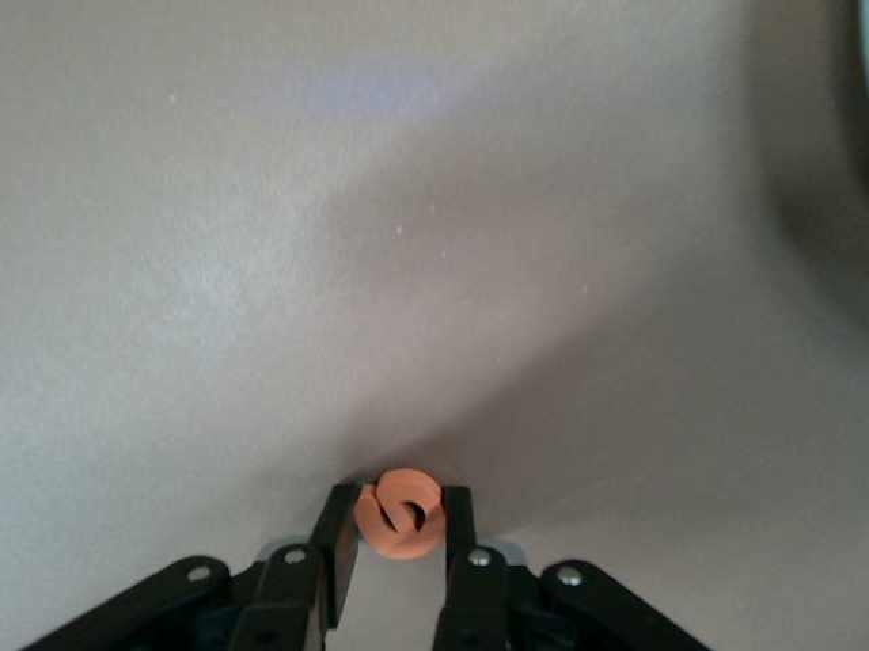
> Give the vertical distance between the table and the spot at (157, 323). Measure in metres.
It's 0.000 meters up.
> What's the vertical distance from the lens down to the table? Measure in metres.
The camera is at 0.144 meters.
